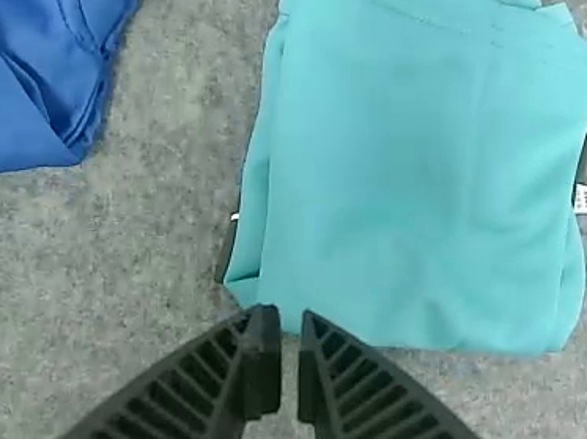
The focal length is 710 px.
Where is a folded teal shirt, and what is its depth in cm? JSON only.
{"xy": [425, 136], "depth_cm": 30.2}
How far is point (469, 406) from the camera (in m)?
0.337
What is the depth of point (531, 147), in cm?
31.1
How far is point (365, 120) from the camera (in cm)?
29.3
